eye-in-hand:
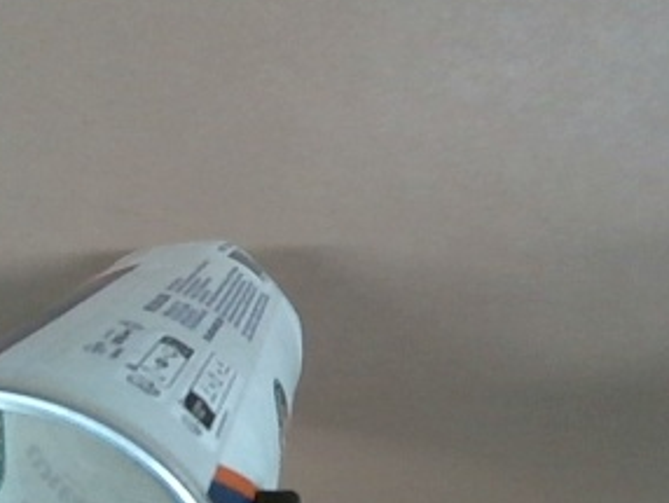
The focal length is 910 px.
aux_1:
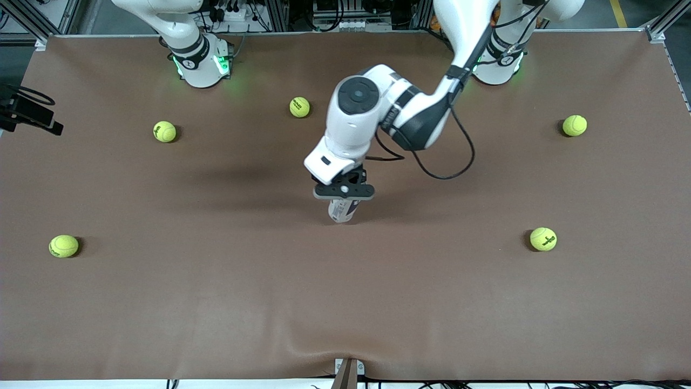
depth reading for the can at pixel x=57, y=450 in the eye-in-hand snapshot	8.4 inches
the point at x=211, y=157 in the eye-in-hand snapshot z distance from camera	14.4 inches
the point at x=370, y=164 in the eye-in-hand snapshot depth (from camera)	14.8 inches
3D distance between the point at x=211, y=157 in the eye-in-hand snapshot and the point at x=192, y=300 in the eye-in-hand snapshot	6.8 inches
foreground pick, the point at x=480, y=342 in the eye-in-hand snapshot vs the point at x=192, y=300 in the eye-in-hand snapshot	The point at x=192, y=300 in the eye-in-hand snapshot
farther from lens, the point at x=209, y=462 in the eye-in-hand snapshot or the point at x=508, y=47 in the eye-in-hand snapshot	The point at x=508, y=47 in the eye-in-hand snapshot
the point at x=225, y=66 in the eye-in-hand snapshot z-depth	14.3 inches
